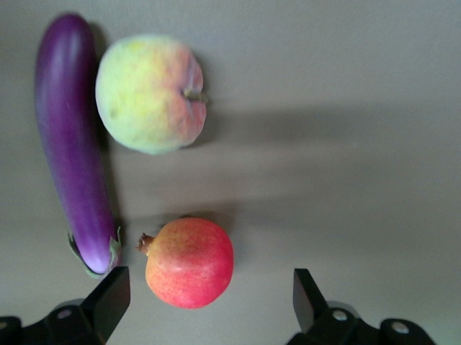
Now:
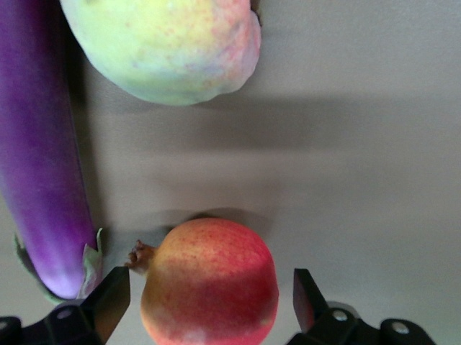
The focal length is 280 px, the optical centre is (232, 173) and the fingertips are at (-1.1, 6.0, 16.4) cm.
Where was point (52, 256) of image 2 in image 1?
[91, 244]
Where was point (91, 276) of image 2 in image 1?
[115, 258]
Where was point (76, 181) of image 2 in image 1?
[104, 197]
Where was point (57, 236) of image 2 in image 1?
[93, 231]
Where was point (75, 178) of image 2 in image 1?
[103, 195]
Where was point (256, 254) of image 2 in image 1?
[215, 238]
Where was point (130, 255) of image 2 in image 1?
[138, 242]
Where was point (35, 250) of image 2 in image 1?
[81, 241]
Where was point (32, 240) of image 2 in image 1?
[79, 234]
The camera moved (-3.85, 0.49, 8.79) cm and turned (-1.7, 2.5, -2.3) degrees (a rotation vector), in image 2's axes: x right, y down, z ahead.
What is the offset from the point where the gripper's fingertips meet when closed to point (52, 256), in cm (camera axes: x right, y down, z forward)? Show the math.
Match in image 1: (91, 244)
Lens distortion: small
Without the rotation = (91, 244) rotated by (1.7, -2.5, 2.3) degrees = (74, 231)
Parallax in y = 231 - 256 = -25 px
Pixels from centre = 231 - 173 = 58 px
Depth = (focal length · move down - pixels from centre · move ahead) / parallax = (280 · 0.49 - 58 · 8.79) / (-25) = (137.2 - 509.82) / (-25) = -372.62 / (-25) = 14.9 cm
Right of the camera = (x - centre x) · depth / focal length = (52 - 232) · 14.9 / 280 = -9.6 cm
Down from the camera = (y - centre y) · depth / focal length = (256 - 173) · 14.9 / 280 = 4.4 cm
Offset = (right, down, depth) - fingertips = (-9.6, 4.4, 14.9) - (-1.1, 6.0, 16.4) = (-8.5, -1.6, -1.5) cm
Between the fingers? no
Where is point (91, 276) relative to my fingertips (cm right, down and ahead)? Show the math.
Match in image 1: (115, 258)
Lens distortion: small
Without the rotation = (115, 258) rotated by (1.7, -2.5, 2.3) degrees = (98, 246)
Parallax in y = 246 - 276 = -30 px
Pixels from centre = 246 - 173 = 73 px
Depth = (focal length · move down - pixels from centre · move ahead) / parallax = (280 · 0.49 - 73 · 8.79) / (-30) = (137.2 - 641.67) / (-30) = -504.47 / (-30) = 16.8 cm
Right of the camera = (x - centre x) · depth / focal length = (91 - 232) · 16.8 / 280 = -8.5 cm
Down from the camera = (y - centre y) · depth / focal length = (276 - 173) · 16.8 / 280 = 6.2 cm
Offset = (right, down, depth) - fingertips = (-8.5, 6.2, 16.8) - (-1.1, 6.0, 16.4) = (-7.4, 0.2, 0.4) cm
Between the fingers? no
